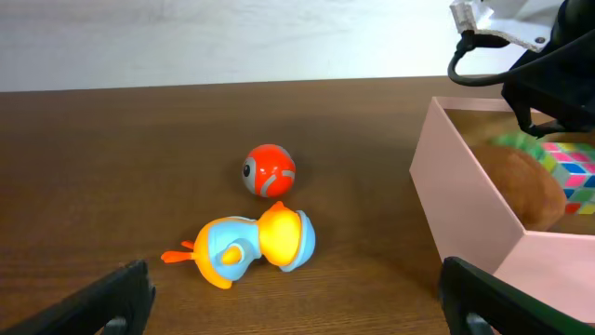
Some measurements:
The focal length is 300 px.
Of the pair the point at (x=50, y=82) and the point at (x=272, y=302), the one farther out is the point at (x=50, y=82).
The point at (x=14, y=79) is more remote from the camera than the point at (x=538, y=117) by 0.228 meters.
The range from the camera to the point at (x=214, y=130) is 0.454 meters.
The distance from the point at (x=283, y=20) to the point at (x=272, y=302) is 0.478 meters.
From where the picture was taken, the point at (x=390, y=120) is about 0.487 meters away.
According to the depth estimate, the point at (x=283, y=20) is 0.541 meters from the camera.
